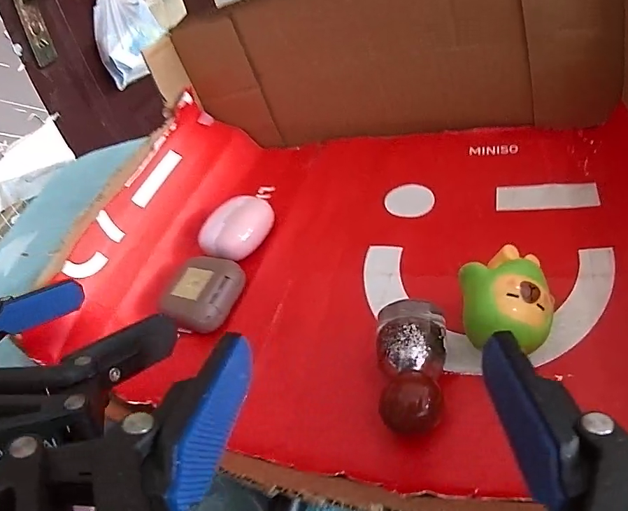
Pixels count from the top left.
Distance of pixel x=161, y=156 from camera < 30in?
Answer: Yes
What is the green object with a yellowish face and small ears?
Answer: A small toy animal figure
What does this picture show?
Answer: Black gripper jaws with blue pads reach over a red-lined piece of cardboard holding a few small objects, including a green toy figure, a small bottle and two rounded cases.
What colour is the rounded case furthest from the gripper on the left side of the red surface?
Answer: Pink
